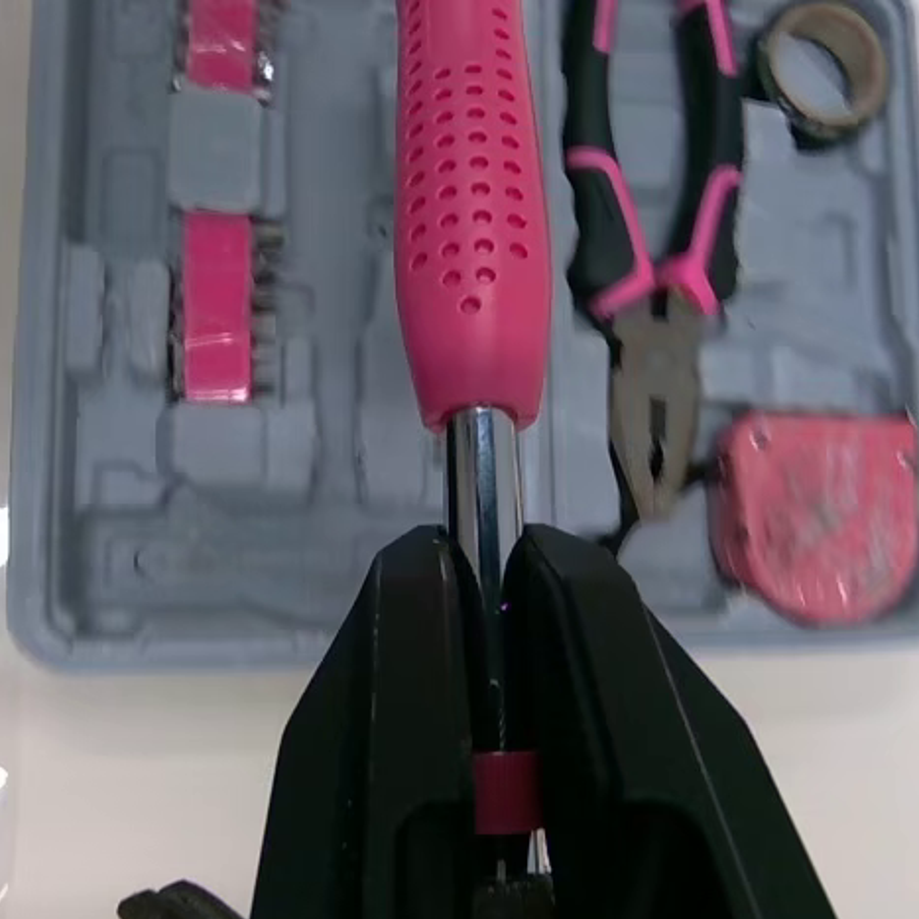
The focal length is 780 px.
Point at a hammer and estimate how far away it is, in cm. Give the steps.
Position in the image: (469, 217)
Opposite edges: (415, 380), (544, 374)
Span in the image = √((544 − 415)² + (380 − 374)²) = 129 px
Real span ≈ 1.8 cm
Depth = focal length × real span / span in the image = 780 × 1.8 / 129 = 10.9 cm
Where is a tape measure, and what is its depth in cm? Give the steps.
Position in the image: (821, 516)
Opposite edges: (814, 412), (814, 624)
Span in the image = 624 − 412 = 212 px
Real span ≈ 5.5 cm
Depth = focal length × real span / span in the image = 780 × 5.5 / 212 = 20.2 cm
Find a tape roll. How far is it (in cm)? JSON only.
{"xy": [825, 56], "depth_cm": 22.5}
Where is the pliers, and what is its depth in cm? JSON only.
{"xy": [656, 382], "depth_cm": 19.9}
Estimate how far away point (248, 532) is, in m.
0.183
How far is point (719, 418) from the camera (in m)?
0.208
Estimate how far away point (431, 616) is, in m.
0.073
